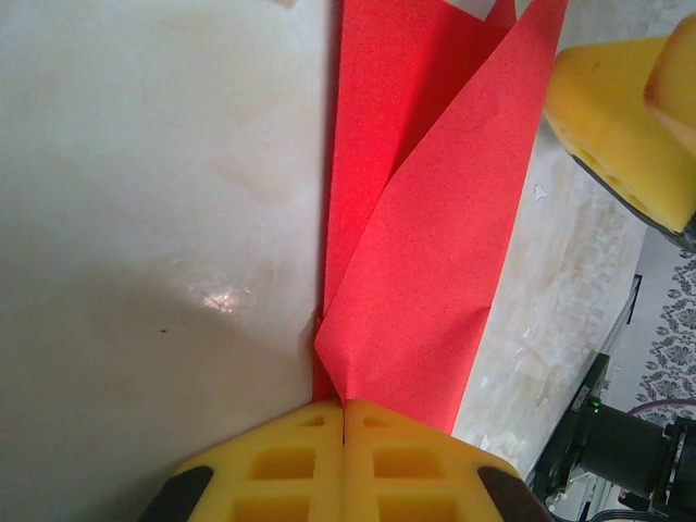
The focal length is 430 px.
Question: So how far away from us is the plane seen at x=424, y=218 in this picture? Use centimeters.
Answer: About 9.8 cm.

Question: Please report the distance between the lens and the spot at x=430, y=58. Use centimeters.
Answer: About 8.6 cm.

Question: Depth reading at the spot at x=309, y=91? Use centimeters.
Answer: About 6.8 cm.

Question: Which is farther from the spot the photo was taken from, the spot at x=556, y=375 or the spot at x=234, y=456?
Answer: The spot at x=556, y=375.

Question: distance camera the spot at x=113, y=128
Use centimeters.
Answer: About 4.8 cm.

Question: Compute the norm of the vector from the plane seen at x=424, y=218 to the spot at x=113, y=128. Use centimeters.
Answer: About 6.7 cm.

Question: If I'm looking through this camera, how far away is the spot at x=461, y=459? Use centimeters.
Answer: About 6.6 cm.

